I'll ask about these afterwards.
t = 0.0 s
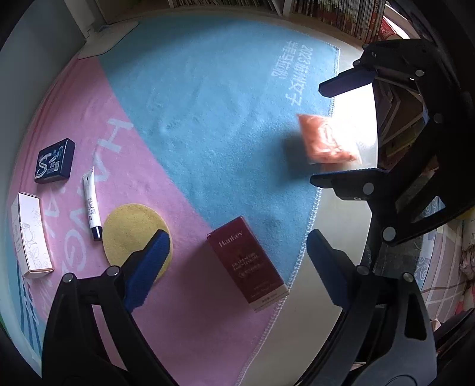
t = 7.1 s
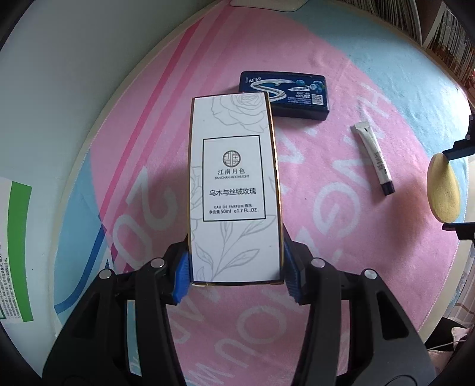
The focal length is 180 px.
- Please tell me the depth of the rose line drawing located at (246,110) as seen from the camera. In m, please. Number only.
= 0.098
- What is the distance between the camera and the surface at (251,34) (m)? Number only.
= 0.204
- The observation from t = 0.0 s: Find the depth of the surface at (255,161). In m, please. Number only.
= 0.156
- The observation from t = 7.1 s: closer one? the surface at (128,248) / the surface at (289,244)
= surface at (289,244)
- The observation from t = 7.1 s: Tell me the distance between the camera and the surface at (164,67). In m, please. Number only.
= 0.222
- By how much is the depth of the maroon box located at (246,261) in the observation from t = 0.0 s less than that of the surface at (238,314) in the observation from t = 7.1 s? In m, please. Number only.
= 0.035
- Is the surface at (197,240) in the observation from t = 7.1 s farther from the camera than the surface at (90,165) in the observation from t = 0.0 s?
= no
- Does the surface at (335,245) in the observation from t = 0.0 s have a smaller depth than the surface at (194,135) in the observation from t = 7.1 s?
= no
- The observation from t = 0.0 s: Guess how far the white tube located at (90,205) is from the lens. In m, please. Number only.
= 0.138
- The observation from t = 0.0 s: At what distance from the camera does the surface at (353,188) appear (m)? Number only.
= 0.092
